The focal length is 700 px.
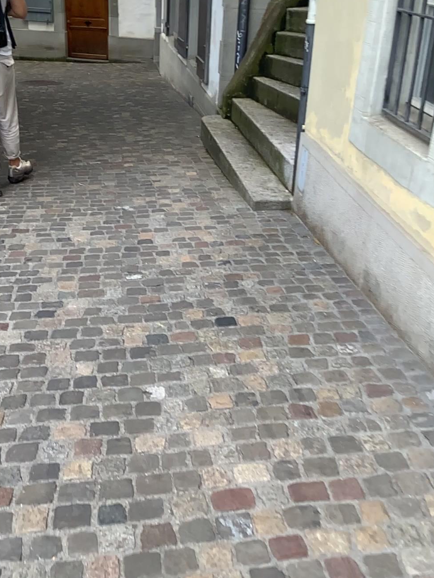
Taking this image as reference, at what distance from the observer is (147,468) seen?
7.05ft

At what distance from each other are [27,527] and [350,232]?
7.12 ft

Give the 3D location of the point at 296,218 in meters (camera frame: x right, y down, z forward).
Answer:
(0.49, -0.44, 4.36)

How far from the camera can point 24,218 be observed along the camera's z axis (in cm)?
443

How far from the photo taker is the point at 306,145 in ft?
12.9

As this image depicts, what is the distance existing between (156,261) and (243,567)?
7.02 ft

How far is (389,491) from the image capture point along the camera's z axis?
80.3 inches

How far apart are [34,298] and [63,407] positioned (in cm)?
96

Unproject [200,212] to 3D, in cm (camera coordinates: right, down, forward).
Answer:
(-11, -50, 457)

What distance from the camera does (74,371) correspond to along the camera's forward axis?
8.79 ft

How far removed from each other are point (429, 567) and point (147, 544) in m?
0.72

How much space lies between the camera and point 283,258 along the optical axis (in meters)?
3.75

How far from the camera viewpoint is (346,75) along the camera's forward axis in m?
3.69

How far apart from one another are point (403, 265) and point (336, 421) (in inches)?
32.0

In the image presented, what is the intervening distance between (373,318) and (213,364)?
0.81m

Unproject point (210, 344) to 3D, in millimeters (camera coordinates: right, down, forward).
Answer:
(-27, 227, 2862)

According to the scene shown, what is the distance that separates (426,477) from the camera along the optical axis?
209 cm

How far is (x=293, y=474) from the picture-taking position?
6.91 feet
